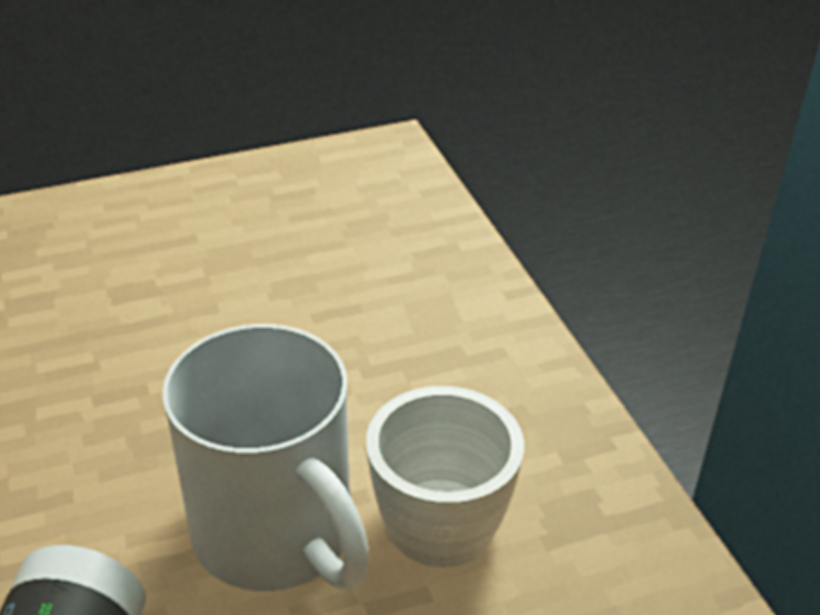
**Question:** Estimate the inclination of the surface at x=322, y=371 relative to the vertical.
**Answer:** 0 deg

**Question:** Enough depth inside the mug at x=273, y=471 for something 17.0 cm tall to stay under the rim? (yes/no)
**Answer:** No

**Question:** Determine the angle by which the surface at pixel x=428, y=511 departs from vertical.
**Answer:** 3 deg

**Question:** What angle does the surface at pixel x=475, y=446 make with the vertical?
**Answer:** 9 deg

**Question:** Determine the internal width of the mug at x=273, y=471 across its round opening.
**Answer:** 6.9 cm

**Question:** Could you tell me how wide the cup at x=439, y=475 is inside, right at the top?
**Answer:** 5.5 cm

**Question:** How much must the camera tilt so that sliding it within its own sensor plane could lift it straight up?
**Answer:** 40 deg

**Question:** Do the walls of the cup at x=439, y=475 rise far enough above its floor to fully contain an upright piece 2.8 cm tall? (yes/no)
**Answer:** Yes

